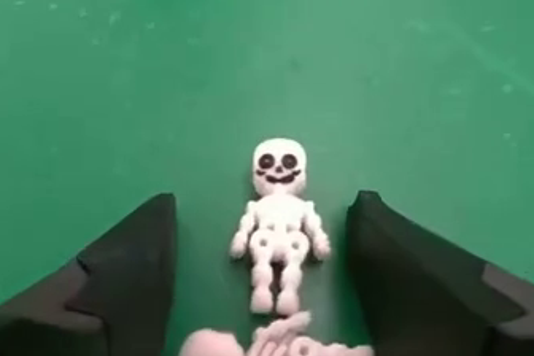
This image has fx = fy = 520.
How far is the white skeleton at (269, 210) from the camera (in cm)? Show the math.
Physical span ~ 3.3 cm
Opposite edges: (253, 153), (297, 311)
Span in pixels = sqrt((297 - 253)**2 + (311 - 153)**2) = 164 px
Depth = focal length * physical span / span in pixels = 520 * 3.3 / 164 = 10.5 cm
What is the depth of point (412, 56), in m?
0.13
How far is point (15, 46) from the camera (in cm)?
12.8
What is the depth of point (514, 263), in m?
0.11
